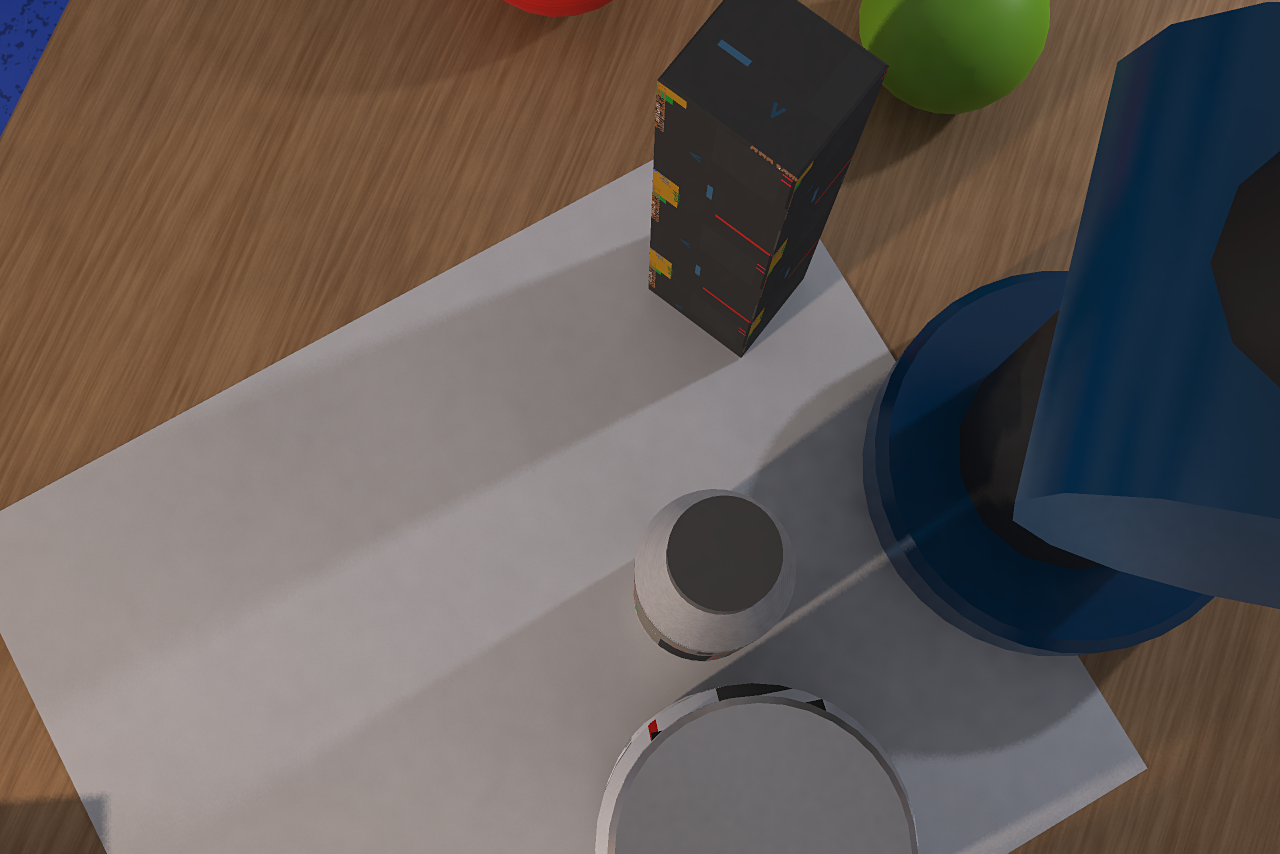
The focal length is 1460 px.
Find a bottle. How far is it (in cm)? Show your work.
Position in the image: (712, 574)
Opposite edges: (634, 575), (795, 575)
Apparent span = 795 − 634 = 161 px
Real span ≈ 4.5 cm
Distance = focal length × real span / apparent span = 1460 × 4.5 / 161 = 40.8 cm
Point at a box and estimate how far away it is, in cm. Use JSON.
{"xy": [752, 160], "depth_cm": 36.2}
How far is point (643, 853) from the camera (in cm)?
38.2
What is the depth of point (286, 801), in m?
0.50
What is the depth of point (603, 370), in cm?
53.2
